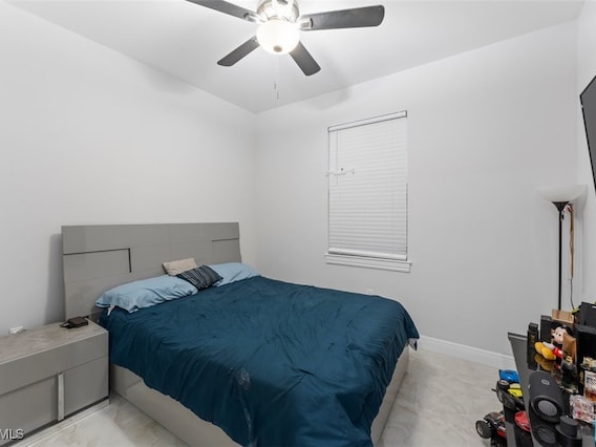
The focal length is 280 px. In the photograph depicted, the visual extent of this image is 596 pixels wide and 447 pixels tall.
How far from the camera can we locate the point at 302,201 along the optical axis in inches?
149

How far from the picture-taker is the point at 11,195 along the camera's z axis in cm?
199

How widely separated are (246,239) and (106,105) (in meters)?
2.29

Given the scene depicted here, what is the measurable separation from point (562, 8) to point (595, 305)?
227 cm

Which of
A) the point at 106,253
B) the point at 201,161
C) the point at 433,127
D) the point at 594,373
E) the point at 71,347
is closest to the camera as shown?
the point at 594,373

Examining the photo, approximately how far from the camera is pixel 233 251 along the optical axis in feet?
12.1

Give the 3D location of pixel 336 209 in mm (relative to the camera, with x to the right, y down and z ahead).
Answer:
(475, -178, 3513)

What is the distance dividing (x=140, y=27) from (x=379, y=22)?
1.94 m

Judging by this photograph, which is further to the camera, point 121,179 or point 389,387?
point 121,179

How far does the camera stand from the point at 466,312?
2.75 meters

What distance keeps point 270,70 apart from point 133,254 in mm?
2348

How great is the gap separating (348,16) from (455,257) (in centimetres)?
229

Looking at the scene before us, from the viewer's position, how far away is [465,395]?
2188 millimetres

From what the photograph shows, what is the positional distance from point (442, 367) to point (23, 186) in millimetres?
3795

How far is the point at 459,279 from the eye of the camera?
278cm

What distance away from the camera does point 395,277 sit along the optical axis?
312 centimetres

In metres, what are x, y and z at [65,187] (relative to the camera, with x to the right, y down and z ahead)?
(-1.97, -0.31, 2.28)

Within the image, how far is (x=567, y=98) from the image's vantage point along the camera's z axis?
7.68 ft

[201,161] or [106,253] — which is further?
[201,161]

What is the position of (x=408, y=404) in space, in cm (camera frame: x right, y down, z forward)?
(80, 132, 207)

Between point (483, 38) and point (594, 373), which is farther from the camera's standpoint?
point (483, 38)

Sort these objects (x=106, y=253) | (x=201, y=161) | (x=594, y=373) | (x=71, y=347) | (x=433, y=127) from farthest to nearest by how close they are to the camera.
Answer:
(x=201, y=161)
(x=433, y=127)
(x=106, y=253)
(x=71, y=347)
(x=594, y=373)

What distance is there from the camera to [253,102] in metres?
3.82
